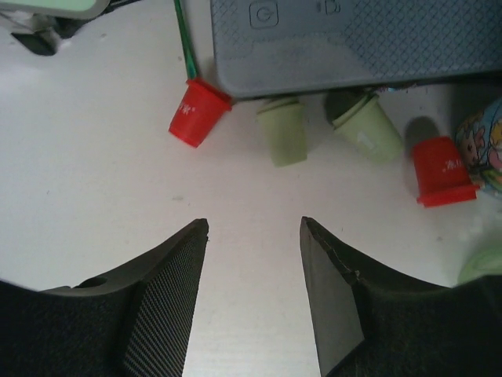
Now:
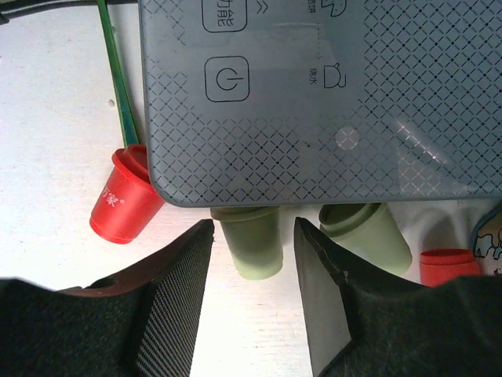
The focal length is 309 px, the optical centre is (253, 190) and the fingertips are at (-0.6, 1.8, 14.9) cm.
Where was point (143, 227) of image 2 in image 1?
[207, 133]
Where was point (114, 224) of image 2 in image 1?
[188, 128]
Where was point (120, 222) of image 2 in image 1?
[192, 127]
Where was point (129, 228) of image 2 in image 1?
[198, 133]
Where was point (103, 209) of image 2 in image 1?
[179, 117]
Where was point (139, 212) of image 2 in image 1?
[205, 118]
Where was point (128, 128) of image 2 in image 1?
[190, 70]
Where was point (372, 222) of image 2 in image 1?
[366, 110]
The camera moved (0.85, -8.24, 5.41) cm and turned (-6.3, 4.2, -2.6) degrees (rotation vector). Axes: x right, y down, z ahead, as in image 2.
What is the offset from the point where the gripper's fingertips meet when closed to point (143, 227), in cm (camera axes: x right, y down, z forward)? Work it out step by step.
In image 1: (207, 133)
Lens distortion: small
Corrected for the turn = (207, 133) rotated by (6.3, -4.2, 2.6) degrees = (185, 93)
Parallax in y = 93 - 227 = -134 px
Pixels from centre = 93 - 190 = -97 px
Depth = (focal length * move down - pixels from centre * move ahead) / parallax = (309 * (-8.24) - (-97) * 5.41) / (-134) = (-2546.16 - (-524.77)) / (-134) = -2021.39 / (-134) = 15.1 cm
Right of the camera = (x - centre x) * depth / focal length = (143 - 253) * 15.1 / 309 = -5.4 cm
Down from the camera = (y - centre y) * depth / focal length = (227 - 190) * 15.1 / 309 = 1.8 cm
From the fingertips = (right, down, depth) - fingertips = (-5.4, 1.8, 15.1) - (-0.6, 1.8, 14.9) = (-4.8, 0.0, 0.2) cm
Between the fingers? maybe
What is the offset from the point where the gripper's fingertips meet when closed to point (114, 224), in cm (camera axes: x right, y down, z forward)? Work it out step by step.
In image 1: (188, 128)
Lens distortion: small
Corrected for the turn = (188, 128) rotated by (6.3, -4.2, 2.6) degrees = (165, 87)
Parallax in y = 87 - 224 = -137 px
Pixels from centre = 87 - 190 = -103 px
Depth = (focal length * move down - pixels from centre * move ahead) / parallax = (309 * (-8.24) - (-103) * 5.41) / (-137) = (-2546.16 - (-557.23)) / (-137) = -1988.93 / (-137) = 14.5 cm
Right of the camera = (x - centre x) * depth / focal length = (114 - 253) * 14.5 / 309 = -6.5 cm
Down from the camera = (y - centre y) * depth / focal length = (224 - 190) * 14.5 / 309 = 1.6 cm
From the fingertips = (right, down, depth) - fingertips = (-6.5, 1.6, 14.5) - (-0.6, 1.8, 14.9) = (-5.9, -0.2, -0.4) cm
Between the fingers? no
